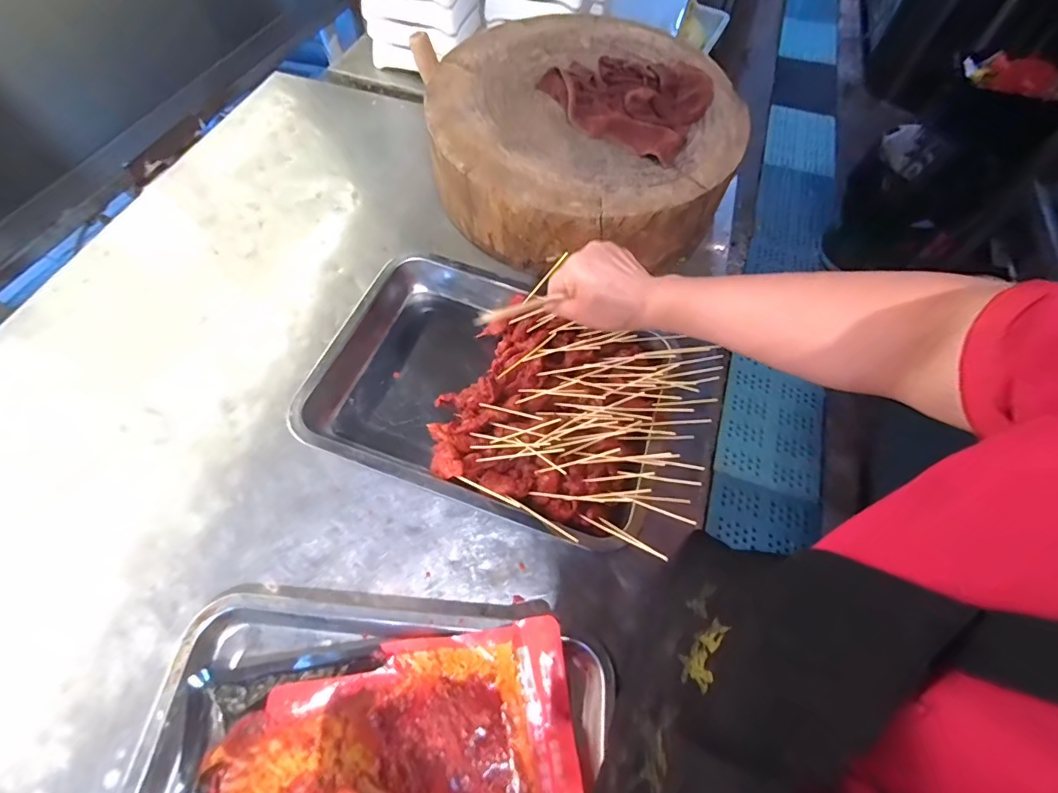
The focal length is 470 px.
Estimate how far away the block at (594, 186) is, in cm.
62.3
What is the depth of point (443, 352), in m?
0.465
